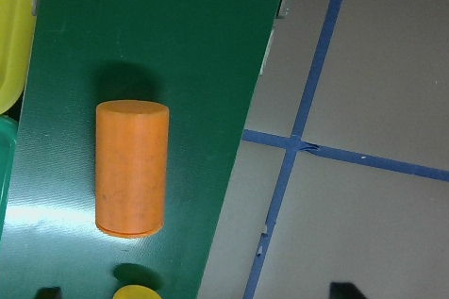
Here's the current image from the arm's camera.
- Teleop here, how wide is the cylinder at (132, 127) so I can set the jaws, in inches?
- That'd be about 1.7 inches.
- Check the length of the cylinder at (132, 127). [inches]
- It measures roughly 3.4 inches.
